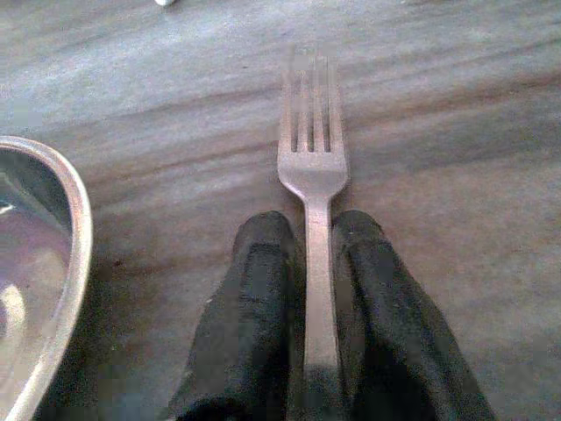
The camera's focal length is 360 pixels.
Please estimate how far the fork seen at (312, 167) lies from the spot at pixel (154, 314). Around 2.5 inches
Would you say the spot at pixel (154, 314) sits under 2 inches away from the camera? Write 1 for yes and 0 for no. 0
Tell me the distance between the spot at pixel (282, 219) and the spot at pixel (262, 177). Around 1.0 inches
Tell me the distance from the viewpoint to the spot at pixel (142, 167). Around 5.3 inches
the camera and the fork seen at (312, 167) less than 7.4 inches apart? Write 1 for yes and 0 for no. 1
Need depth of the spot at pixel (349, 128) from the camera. Around 4.9 inches
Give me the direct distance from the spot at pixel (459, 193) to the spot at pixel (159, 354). Around 3.7 inches
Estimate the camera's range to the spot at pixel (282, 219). Around 3.9 inches
